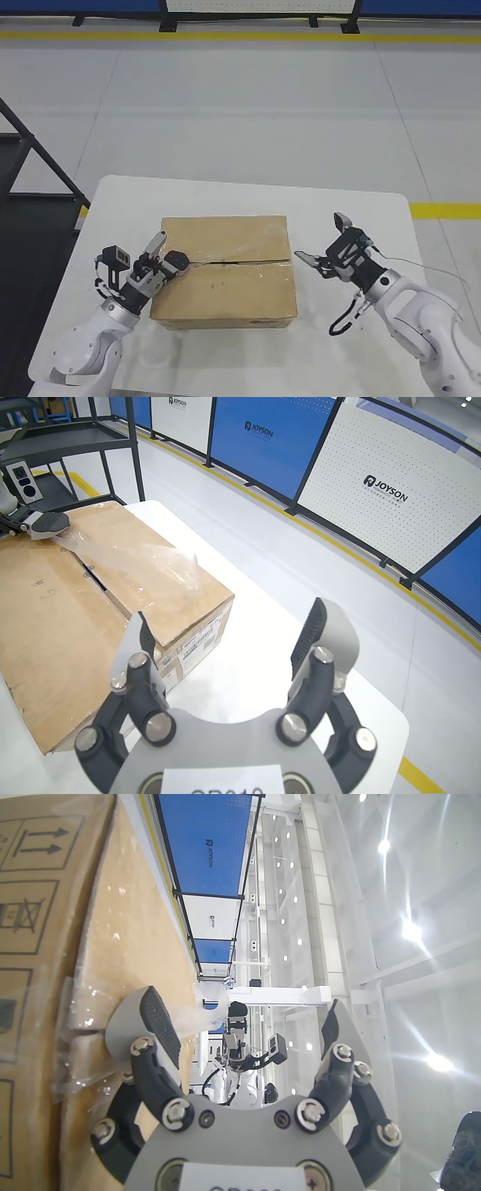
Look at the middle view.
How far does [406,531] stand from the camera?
5.425ft

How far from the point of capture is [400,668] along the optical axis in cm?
116.5

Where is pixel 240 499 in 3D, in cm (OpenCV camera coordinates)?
(4.9, -110.6, 207.8)

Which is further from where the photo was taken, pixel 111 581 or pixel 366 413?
pixel 366 413

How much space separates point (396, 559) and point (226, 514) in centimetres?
183.2

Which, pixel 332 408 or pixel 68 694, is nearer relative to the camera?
pixel 68 694

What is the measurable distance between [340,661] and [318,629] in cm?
1.6

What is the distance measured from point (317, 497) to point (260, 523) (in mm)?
793

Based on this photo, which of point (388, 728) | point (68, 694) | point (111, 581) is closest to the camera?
point (68, 694)

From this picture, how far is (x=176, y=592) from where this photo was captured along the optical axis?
23.8 cm

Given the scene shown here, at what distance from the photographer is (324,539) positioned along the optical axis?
196.8cm

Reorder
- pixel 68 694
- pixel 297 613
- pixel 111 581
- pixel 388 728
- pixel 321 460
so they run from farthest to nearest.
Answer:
pixel 321 460
pixel 297 613
pixel 388 728
pixel 111 581
pixel 68 694

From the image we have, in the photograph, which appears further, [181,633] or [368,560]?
[368,560]

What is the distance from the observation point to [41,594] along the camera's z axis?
201 millimetres

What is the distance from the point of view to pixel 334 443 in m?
1.66

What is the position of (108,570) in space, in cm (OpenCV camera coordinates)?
(-16.8, -3.2, 23.6)

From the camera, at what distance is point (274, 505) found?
217.7 cm

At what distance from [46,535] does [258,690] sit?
41.4 centimetres

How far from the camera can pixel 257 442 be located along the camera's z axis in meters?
2.06

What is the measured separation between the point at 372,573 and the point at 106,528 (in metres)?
2.17

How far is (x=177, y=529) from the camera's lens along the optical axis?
1.914ft

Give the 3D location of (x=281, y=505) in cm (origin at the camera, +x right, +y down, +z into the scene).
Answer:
(56.8, -111.8, 222.6)

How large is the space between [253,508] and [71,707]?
7.148ft
